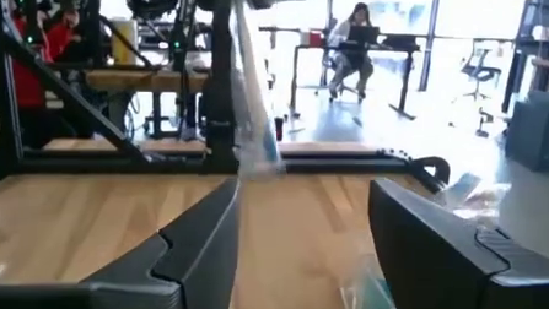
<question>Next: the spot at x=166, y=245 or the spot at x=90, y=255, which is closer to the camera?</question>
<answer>the spot at x=166, y=245</answer>
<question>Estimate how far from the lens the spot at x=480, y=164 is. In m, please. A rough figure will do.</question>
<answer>~3.08m</answer>
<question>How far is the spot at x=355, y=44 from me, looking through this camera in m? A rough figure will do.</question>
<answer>~4.08m</answer>
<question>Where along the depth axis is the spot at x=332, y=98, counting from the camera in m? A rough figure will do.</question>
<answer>~4.43m</answer>
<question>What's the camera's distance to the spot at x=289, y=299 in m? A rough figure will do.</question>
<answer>~0.42m</answer>
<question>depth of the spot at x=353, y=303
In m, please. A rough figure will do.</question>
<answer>~0.42m</answer>
